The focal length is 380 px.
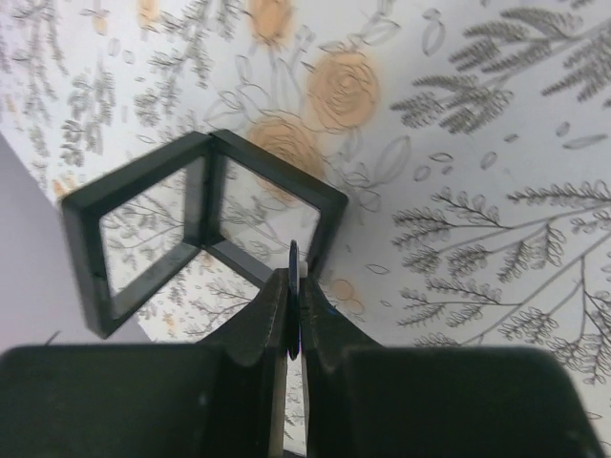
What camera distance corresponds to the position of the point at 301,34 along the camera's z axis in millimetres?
130

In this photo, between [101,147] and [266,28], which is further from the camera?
[101,147]

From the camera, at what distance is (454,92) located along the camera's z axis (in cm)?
11.2

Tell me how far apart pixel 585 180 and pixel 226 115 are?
134mm

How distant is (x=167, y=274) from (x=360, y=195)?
0.100 meters

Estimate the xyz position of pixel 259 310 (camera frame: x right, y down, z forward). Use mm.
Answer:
(-10, 21, 99)

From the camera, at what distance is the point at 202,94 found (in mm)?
168

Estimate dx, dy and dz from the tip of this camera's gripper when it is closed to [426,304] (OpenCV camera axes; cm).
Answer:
(5.4, 1.2, 0.3)

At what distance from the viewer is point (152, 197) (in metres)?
0.228

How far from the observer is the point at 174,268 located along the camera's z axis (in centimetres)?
18.4

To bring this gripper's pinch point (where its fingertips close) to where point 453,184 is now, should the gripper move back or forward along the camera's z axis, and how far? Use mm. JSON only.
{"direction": "back", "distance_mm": 25}

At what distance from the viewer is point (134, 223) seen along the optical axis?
0.256 meters

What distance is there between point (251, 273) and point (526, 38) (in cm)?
14.7

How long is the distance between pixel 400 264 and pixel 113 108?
7.00 inches

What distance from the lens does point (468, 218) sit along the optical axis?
127 millimetres

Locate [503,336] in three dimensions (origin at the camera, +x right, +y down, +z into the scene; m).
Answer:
(0.077, 0.039, 0.139)

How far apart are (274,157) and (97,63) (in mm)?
121

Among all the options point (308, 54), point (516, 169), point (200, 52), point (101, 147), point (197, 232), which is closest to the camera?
point (516, 169)

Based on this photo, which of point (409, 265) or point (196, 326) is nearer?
point (409, 265)

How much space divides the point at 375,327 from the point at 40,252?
0.318 metres

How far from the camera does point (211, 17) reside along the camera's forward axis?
0.147 meters

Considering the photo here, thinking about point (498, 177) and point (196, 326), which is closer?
point (498, 177)

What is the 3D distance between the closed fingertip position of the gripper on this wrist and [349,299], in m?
0.038

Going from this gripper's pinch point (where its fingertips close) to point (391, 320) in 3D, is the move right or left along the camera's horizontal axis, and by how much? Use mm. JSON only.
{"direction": "right", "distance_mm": 43}

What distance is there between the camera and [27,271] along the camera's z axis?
0.327 metres

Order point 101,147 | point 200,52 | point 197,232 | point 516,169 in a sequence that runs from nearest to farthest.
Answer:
point 516,169 < point 200,52 < point 197,232 < point 101,147

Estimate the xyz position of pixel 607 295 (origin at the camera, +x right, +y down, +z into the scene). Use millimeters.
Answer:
(95, 19, 113)
